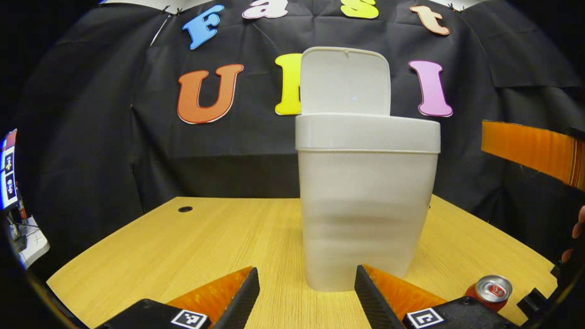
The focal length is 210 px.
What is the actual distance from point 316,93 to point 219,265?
412mm

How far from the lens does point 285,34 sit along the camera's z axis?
68.0 cm

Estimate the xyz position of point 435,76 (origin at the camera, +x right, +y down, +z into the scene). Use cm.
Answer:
(55.9, -43.2, 60.3)

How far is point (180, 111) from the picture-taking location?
717mm

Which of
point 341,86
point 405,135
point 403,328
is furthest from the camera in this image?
point 341,86

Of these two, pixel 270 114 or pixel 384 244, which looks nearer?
pixel 384 244

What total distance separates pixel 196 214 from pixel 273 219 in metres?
0.241

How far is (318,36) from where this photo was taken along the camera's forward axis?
0.672 metres

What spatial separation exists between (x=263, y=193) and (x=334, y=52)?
0.554 m

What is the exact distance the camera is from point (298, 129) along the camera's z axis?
8.68 inches

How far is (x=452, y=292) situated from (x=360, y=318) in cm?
16.4

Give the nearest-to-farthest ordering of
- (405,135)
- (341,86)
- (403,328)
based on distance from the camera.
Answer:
(403,328), (405,135), (341,86)

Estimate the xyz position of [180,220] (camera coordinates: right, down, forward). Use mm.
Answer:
(-331, 172, 505)

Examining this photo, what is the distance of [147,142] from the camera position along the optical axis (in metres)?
0.716

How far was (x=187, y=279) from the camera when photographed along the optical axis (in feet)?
0.861

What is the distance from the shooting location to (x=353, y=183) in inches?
8.36

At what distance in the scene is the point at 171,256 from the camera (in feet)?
1.063

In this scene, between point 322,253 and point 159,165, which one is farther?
point 159,165

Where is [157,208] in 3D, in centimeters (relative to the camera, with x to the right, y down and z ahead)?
(-48.2, 15.7, 58.7)

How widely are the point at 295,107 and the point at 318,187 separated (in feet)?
1.749

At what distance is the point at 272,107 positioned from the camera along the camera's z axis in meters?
0.692

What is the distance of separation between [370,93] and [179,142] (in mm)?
691
